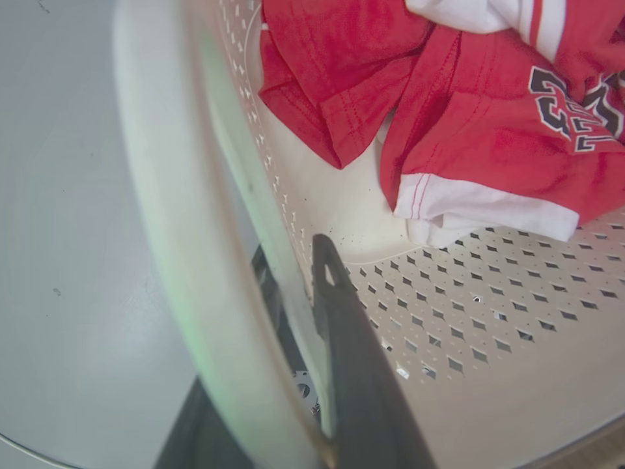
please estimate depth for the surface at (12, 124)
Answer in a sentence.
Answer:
The surface at (12, 124) appears at a camera distance of 39.3 cm.
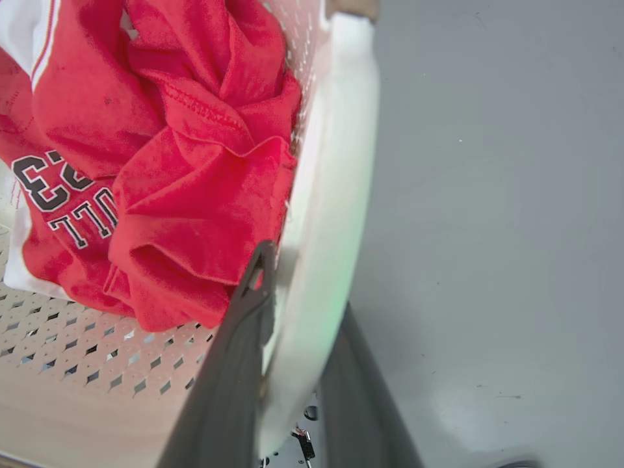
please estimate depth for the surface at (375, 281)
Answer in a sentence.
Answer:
The surface at (375, 281) appears at a camera distance of 41.1 cm.
